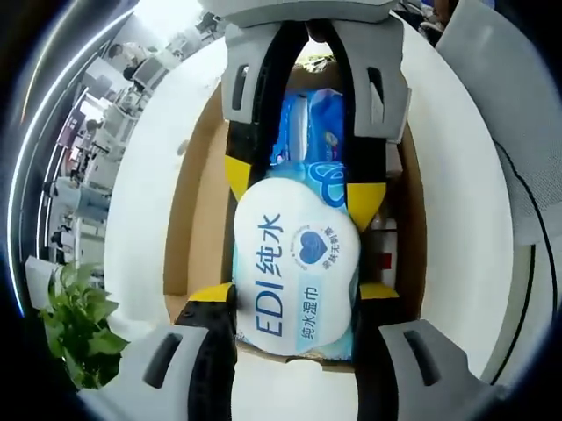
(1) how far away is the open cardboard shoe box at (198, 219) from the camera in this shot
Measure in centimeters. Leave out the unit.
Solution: 26.1
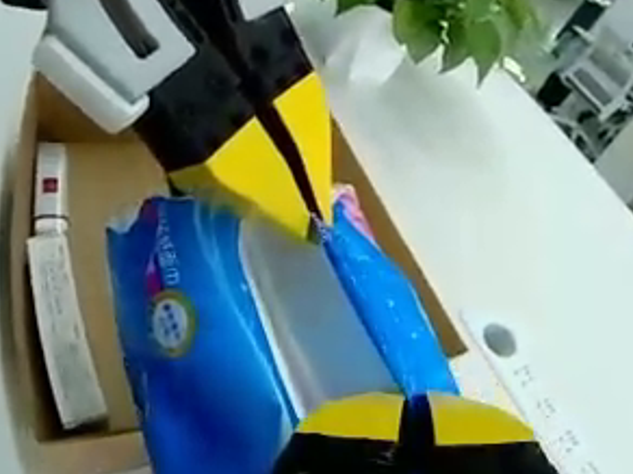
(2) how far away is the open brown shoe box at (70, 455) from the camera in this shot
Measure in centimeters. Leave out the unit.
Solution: 18.1
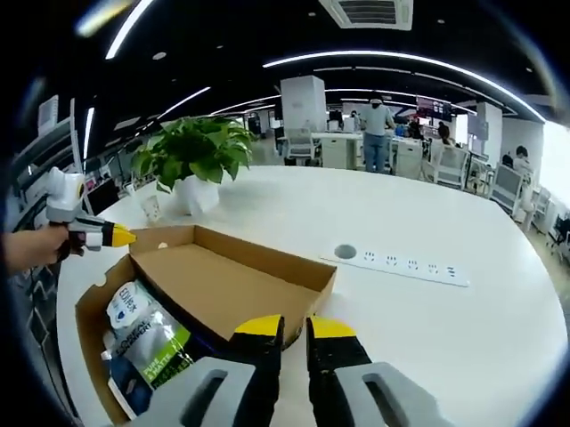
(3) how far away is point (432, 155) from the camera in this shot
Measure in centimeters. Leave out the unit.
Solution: 196.2
